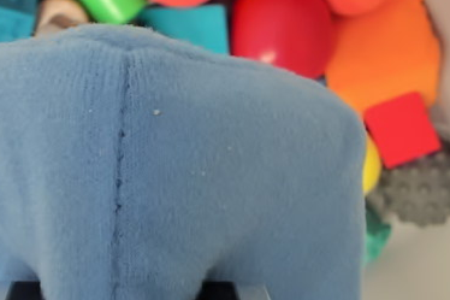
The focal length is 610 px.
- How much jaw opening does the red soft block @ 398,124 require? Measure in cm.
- around 4.2 cm
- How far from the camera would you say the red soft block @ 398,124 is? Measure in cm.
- around 46.3 cm
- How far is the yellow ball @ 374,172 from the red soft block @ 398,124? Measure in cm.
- around 4.0 cm
